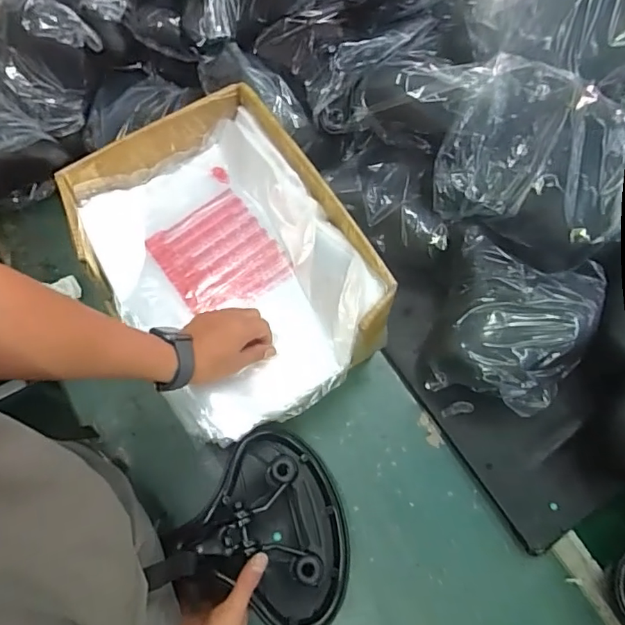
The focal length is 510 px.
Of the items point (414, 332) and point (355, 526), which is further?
point (414, 332)

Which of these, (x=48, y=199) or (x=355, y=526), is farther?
(x=48, y=199)

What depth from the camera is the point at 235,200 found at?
77.4cm

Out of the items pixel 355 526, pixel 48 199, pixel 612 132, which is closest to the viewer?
pixel 612 132

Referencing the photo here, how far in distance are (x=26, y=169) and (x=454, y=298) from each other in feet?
2.411

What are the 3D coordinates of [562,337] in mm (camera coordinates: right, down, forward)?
(337, 34, 688)

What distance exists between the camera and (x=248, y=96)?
756mm

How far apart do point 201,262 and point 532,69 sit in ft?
1.715

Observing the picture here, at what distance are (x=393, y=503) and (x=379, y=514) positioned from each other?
0.084 feet

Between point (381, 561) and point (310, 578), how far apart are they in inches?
6.17

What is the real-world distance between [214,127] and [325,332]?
1.223 feet

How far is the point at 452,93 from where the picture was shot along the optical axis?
2.267 feet

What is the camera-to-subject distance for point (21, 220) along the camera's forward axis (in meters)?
0.941

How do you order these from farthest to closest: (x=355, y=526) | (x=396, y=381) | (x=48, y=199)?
(x=48, y=199) > (x=396, y=381) > (x=355, y=526)

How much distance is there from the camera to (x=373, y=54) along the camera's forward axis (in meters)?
0.784

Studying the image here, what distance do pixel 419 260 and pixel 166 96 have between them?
0.519 meters

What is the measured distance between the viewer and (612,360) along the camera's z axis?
72.7cm

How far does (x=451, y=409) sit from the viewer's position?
772 millimetres

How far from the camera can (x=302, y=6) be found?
0.795 meters

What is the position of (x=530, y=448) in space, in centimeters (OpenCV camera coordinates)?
(32.1, 19.9, 74.9)

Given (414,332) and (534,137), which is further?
(414,332)

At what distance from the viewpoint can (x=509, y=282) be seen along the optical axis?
70.7 cm

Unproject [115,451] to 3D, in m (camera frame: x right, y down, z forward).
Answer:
(-0.298, 0.211, 0.771)
